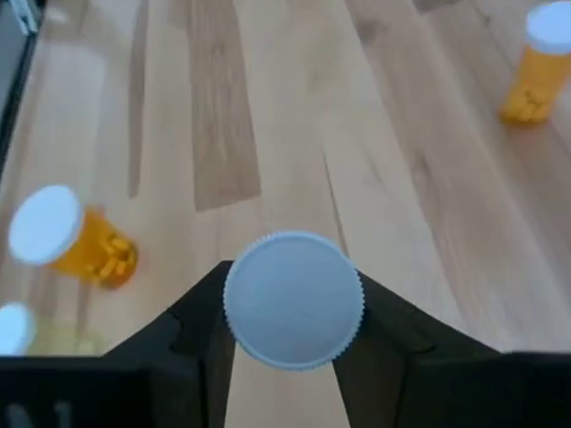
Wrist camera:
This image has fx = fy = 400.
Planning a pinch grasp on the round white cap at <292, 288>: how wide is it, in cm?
Somewhere near 2.6 cm.
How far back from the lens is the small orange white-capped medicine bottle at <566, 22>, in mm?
173 mm, roughly.
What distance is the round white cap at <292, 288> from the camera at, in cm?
Approximately 7.6 cm.
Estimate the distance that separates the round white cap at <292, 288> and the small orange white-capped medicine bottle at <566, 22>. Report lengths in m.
Roughly 0.191 m in a straight line.
